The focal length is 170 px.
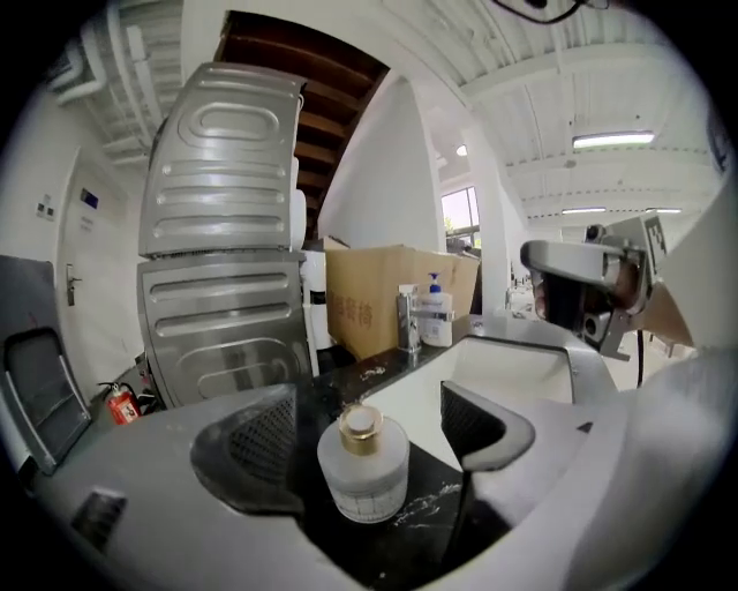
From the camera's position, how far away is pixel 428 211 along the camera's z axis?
1.006m

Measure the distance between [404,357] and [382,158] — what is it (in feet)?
4.960

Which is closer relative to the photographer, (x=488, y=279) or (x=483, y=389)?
(x=483, y=389)

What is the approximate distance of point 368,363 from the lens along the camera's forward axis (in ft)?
1.293

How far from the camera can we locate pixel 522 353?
0.377 metres

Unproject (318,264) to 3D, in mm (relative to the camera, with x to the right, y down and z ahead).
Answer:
(-380, -233, 1261)

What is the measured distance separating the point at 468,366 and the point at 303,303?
590 millimetres

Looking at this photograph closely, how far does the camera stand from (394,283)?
51.0 centimetres

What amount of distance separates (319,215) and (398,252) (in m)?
2.004

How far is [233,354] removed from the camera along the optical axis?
43.4 cm

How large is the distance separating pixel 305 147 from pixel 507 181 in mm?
3387

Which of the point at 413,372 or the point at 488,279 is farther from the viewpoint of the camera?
the point at 488,279

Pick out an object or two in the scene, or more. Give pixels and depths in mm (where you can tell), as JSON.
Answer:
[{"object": "faucet", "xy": [409, 323], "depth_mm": 434}, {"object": "grey metal appliance", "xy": [220, 299], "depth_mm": 411}, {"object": "small frosted glass bottle", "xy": [362, 468]}]

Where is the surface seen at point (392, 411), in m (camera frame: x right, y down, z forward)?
(0.046, 0.232, 0.310)

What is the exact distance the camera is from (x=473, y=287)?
2.501ft

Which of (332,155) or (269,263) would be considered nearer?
(269,263)

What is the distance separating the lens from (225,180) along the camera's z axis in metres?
0.377

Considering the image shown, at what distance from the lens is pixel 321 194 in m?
1.788
